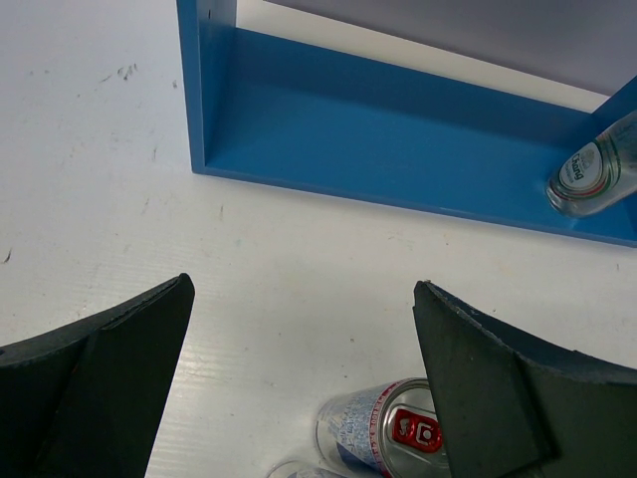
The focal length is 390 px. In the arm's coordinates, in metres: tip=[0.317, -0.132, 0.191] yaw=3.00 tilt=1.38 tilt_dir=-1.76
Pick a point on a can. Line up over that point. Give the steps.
Can: pixel (379, 430)
Where the gripper would land: (250, 369)
Error right in the image ~ 0.049 m
Error up in the image ~ -0.048 m
Image right, in the arm's axes = (cos(yaw), sin(yaw)) = (cos(3.00), sin(3.00)) = (-0.990, 0.141)
Image up, in the arm's axes = (-sin(yaw), cos(yaw)) = (-0.141, -0.990)
Move = error right * image right + error up * image up = 0.049 * (-0.990, 0.141) + (-0.048) * (-0.141, -0.990) = (-0.042, 0.054) m
Target = tip + move = (0.317, -0.132) + (-0.042, 0.054) = (0.275, -0.078) m
Distance to move = sqrt((-0.042)**2 + 0.054**2) = 0.068 m
Already lined up (within 0.02 m)? 0.068 >= 0.02, so no
